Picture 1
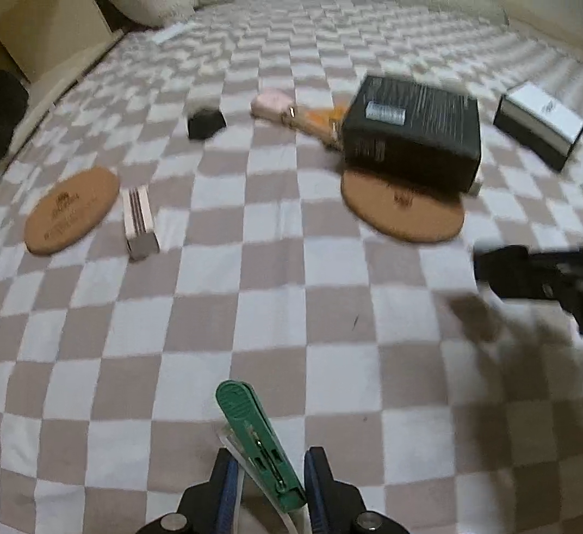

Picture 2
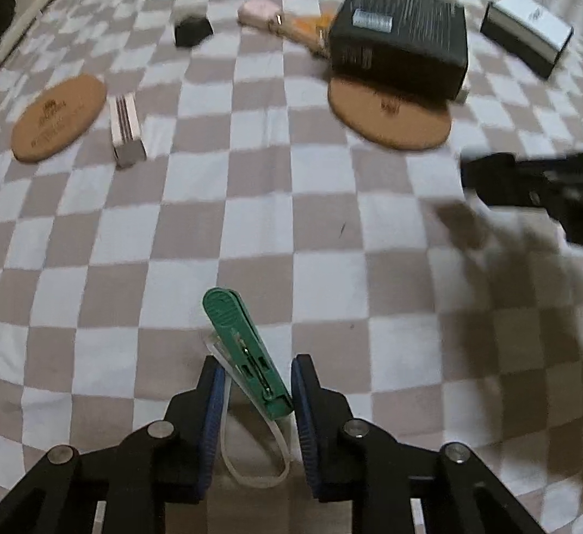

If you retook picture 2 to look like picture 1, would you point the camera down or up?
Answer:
up
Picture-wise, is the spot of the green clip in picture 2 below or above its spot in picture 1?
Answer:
above
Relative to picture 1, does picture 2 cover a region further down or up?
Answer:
down
